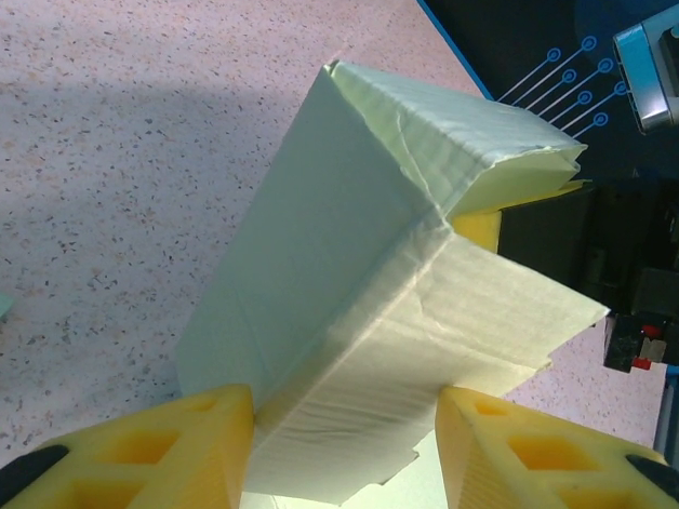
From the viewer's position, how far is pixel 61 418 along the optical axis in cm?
16.8

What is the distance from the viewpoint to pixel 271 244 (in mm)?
102

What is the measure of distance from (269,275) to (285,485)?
5.8 cm

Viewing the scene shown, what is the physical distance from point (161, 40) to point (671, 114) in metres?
0.300

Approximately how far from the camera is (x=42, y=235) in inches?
7.62

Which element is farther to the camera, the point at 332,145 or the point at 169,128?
the point at 169,128

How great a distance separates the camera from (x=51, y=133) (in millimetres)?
217

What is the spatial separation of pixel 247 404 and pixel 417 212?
0.054 metres

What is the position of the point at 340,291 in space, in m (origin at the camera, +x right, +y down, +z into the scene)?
(0.000, 0.007, 0.076)

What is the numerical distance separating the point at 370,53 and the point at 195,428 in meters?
0.467

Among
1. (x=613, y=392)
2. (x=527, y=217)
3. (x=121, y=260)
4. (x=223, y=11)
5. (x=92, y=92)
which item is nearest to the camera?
(x=527, y=217)

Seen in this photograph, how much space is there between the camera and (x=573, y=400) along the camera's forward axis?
383 mm

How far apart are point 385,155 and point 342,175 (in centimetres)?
1.2

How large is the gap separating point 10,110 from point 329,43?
295 mm

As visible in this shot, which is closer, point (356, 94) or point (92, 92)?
point (356, 94)

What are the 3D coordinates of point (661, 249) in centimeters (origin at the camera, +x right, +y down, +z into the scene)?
(11.5, -0.2, 14.9)

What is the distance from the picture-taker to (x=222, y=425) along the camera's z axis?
7.3cm

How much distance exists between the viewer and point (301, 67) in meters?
0.374

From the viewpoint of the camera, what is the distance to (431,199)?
2.54 inches

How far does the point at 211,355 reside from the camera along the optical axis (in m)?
0.125

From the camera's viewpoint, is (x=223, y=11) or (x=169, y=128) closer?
(x=169, y=128)

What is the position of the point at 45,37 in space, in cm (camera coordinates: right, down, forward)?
(-17.0, -12.6, 24.1)

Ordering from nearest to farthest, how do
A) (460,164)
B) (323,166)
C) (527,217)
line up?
(460,164)
(323,166)
(527,217)
